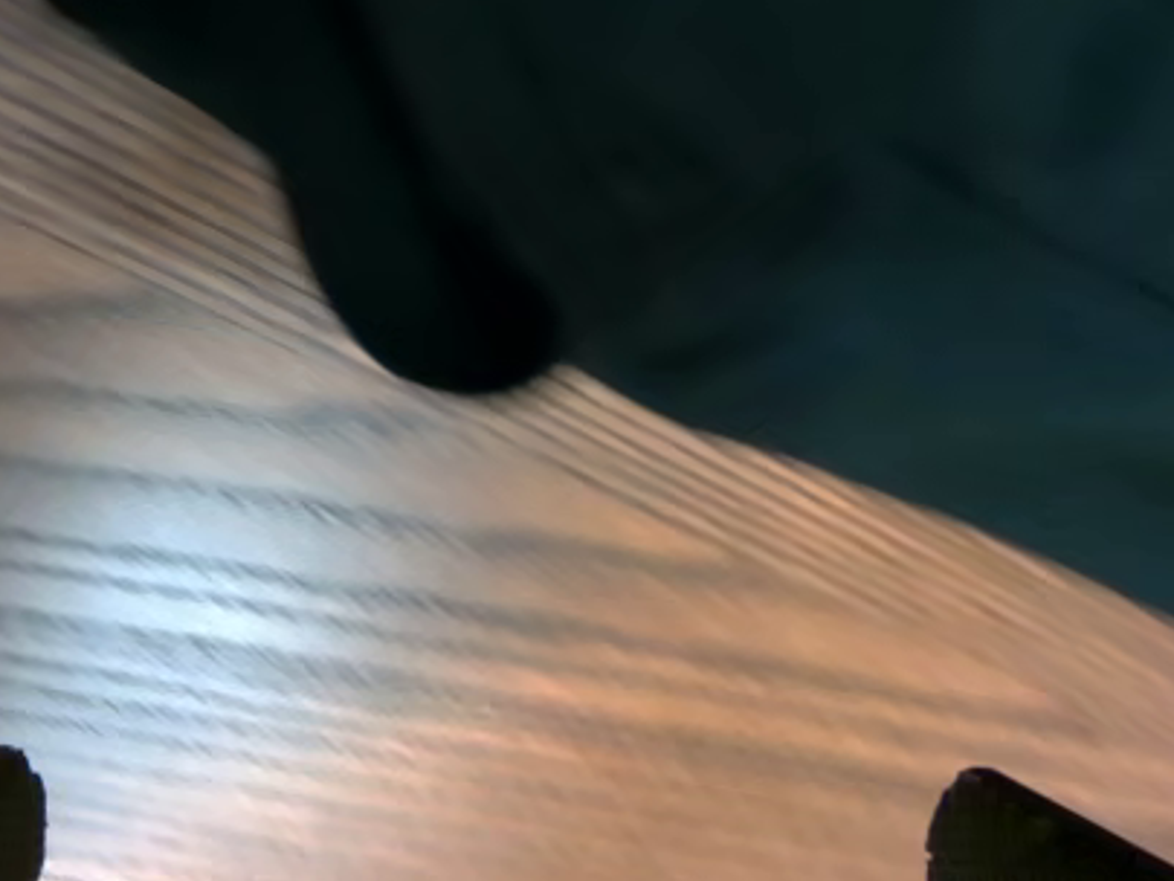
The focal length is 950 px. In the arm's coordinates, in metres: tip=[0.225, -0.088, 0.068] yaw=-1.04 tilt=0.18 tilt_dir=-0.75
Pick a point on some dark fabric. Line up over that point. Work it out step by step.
Dark fabric: pixel (949, 210)
Where the gripper would land: (410, 482)
Error right in the picture ≈ 0.095 m
Error up in the picture ≈ 0.047 m
Picture right, in the arm's axes = (cos(yaw), sin(yaw)) = (cos(-1.04), sin(-1.04)) = (0.506, -0.862)
Picture up, in the arm's axes = (-sin(yaw), cos(yaw)) = (0.862, 0.506)
Move = error right × picture right + error up × picture up = 0.095 × (0.506, -0.862) + 0.047 × (0.862, 0.506) = (0.089, -0.058) m
Goal = tip + move = (0.225, -0.088) + (0.089, -0.058) = (0.314, -0.146) m
Distance to move = √(0.089² + (-0.058)²) = 0.106 m
Already lined up (within 0.02 m)? 0.106 ≥ 0.02, so no
